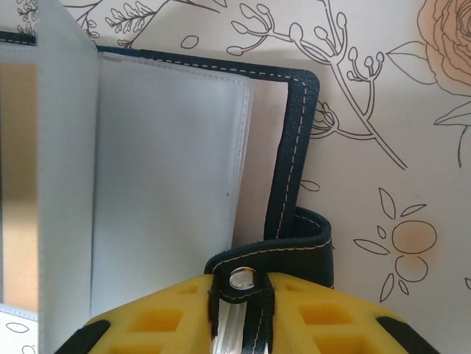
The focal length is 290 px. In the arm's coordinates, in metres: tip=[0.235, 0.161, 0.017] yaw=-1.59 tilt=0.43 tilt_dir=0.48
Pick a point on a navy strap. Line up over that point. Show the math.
Navy strap: at (298, 247)
Going straight down, the gripper lands at: (241, 286)
Offset right in the picture: about 0.019 m
Offset up in the picture: about 0.015 m
Picture right, in the arm's axes = (cos(yaw), sin(yaw)) = (cos(-1.59), sin(-1.59)) = (-0.019, -1.000)
Picture up, in the arm's axes = (-sin(yaw), cos(yaw)) = (1.000, -0.019)
Move = offset right * picture right + offset up * picture up = 0.019 * (-0.019, -1.000) + 0.015 * (1.000, -0.019) = (0.015, -0.019) m
Target = tip + move = (0.235, 0.161) + (0.015, -0.019) = (0.250, 0.142) m
Distance to move = sqrt(0.015^2 + (-0.019)^2) = 0.024 m
Lined up already (within 0.02 m)? 0.024 >= 0.02, so no
